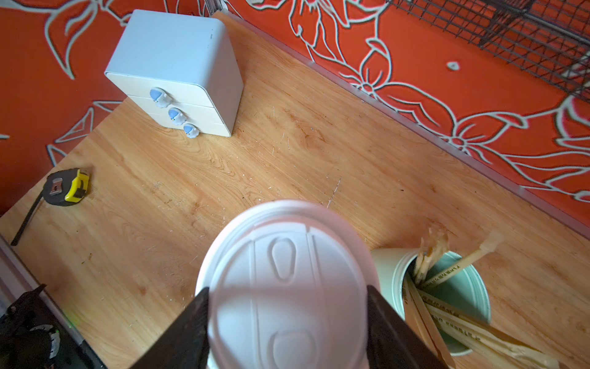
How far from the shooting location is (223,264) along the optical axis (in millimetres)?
90

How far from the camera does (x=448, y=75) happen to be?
0.38 m

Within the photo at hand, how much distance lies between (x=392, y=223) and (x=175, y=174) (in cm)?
47.5

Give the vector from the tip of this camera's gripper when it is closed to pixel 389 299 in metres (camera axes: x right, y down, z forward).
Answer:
(0.129, 0.093, 0.171)

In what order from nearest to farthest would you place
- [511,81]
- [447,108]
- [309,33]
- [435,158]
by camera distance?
[511,81] < [447,108] < [435,158] < [309,33]

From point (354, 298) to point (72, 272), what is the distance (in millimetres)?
572

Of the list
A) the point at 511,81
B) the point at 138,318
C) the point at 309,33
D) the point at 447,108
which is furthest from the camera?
the point at 309,33

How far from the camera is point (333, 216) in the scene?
10.2 cm

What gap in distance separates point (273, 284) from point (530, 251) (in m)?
0.57

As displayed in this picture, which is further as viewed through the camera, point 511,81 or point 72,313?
point 72,313

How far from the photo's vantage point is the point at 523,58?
0.988 ft

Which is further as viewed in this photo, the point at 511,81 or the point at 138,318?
the point at 138,318

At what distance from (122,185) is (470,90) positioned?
2.375 feet

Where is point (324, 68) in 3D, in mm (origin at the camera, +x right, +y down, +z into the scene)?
(93, -276, 546)

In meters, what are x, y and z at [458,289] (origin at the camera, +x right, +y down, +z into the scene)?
(0.229, 0.138, 0.278)

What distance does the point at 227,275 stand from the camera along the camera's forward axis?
89mm

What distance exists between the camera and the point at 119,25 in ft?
1.57

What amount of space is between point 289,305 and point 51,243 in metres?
0.60

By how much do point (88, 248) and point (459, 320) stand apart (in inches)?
25.10

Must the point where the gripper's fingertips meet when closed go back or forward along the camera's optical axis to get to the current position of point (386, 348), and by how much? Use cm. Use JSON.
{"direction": "back", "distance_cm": 2.1}

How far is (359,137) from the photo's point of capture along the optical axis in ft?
1.56

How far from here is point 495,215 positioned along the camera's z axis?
0.42 m

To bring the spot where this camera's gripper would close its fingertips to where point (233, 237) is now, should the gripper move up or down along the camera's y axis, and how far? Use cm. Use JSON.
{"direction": "up", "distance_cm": 2.6}

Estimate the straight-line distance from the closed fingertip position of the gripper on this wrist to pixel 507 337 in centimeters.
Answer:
27.6

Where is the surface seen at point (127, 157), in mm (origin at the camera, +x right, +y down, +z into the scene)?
(-371, -48, 475)

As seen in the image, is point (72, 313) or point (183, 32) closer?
point (183, 32)

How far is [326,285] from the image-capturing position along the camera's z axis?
0.09 m
